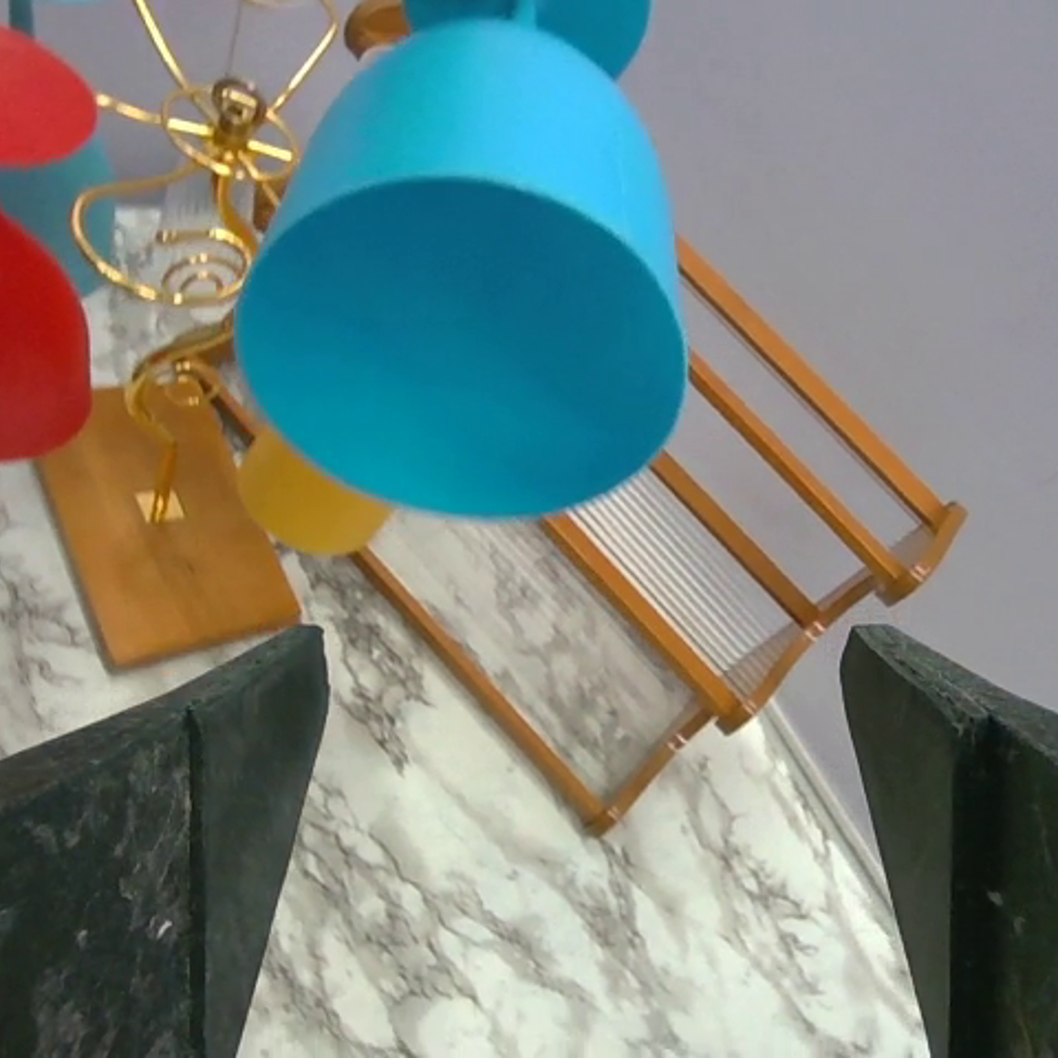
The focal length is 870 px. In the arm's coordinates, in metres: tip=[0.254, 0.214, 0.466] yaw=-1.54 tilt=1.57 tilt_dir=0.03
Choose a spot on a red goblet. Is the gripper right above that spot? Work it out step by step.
Red goblet: at (1, 325)
Where the gripper would land: (170, 1049)
Offset right in the image ≈ -0.164 m
Offset up in the image ≈ 0.207 m
Image right, in the arm's axes = (cos(yaw), sin(yaw)) = (cos(-1.54), sin(-1.54)) = (0.031, -1.000)
Image up, in the arm's axes = (-sin(yaw), cos(yaw)) = (1.000, 0.031)
Move = offset right × image right + offset up × image up = -0.164 × (0.031, -1.000) + 0.207 × (1.000, 0.031) = (0.202, 0.170) m
Target = tip + move = (0.254, 0.214) + (0.202, 0.170) = (0.456, 0.384) m
Distance to move = √(0.202² + 0.170²) = 0.264 m
Lined up (within 0.02 m)? 0.264 ≥ 0.02, so no
